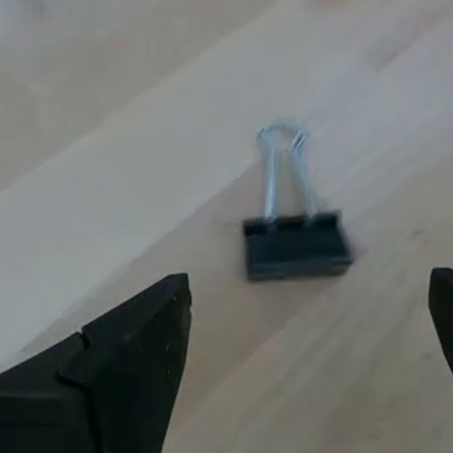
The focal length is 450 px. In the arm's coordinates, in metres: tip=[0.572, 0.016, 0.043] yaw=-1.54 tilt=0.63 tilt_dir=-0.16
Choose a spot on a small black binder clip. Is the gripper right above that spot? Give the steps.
Small black binder clip: pixel (295, 243)
Where the gripper would land: (280, 296)
Error right in the image ≈ 0.003 m
Error up in the image ≈ 0.016 m
Image right, in the arm's axes = (cos(yaw), sin(yaw)) = (cos(-1.54), sin(-1.54)) = (0.031, -1.000)
Image up, in the arm's axes = (-sin(yaw), cos(yaw)) = (1.000, 0.031)
Move = error right × image right + error up × image up = 0.003 × (0.031, -1.000) + 0.016 × (1.000, 0.031) = (0.016, -0.003) m
Goal = tip + move = (0.572, 0.016) + (0.016, -0.003) = (0.588, 0.013) m
Distance to move = √(0.016² + (-0.003)²) = 0.016 m
Lined up (within 0.02 m)? 0.016 < 0.02, so yes
